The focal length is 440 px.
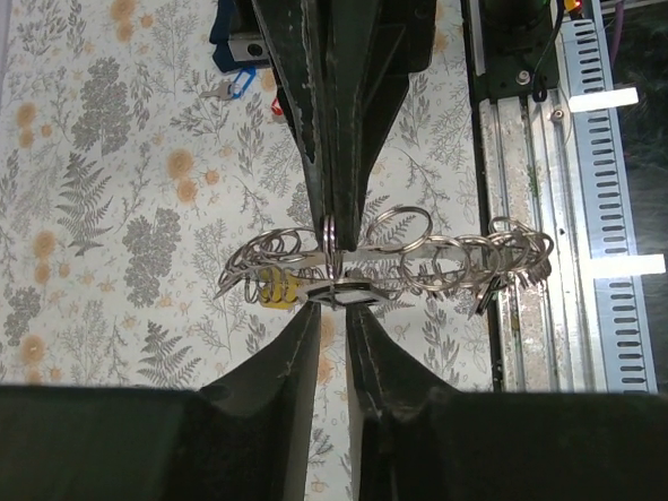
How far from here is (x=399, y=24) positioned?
149 mm

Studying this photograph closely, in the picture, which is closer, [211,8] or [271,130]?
[271,130]

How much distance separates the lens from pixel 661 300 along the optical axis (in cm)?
39.3

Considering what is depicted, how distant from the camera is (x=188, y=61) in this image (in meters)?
0.600

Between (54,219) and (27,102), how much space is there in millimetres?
208

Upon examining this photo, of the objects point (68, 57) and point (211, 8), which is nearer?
point (211, 8)

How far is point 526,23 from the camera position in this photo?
1.486 feet

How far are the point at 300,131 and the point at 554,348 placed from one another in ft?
1.256

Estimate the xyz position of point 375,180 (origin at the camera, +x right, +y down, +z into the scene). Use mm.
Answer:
(47, -78, 493)

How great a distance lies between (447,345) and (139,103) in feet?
1.695

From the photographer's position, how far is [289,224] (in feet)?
1.688

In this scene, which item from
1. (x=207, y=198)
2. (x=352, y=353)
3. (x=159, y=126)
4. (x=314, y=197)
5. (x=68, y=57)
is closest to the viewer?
(x=352, y=353)

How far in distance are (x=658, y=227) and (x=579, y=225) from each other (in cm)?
6.8

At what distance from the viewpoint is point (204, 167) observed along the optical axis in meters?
0.563

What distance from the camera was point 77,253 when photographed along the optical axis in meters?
0.600

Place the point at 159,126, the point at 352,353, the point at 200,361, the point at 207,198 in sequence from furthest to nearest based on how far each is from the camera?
the point at 159,126
the point at 207,198
the point at 200,361
the point at 352,353

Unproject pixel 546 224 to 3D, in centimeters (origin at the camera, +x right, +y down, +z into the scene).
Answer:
(21.1, -2.6, 43.3)

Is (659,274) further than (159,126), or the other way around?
(159,126)

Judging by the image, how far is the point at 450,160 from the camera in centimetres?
47.3

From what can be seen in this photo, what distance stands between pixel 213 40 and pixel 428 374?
1.922 ft

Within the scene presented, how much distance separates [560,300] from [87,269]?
0.576m

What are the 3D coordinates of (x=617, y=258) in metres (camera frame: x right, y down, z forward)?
(0.269, 0.007, 0.409)

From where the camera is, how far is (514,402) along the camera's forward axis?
0.033 meters
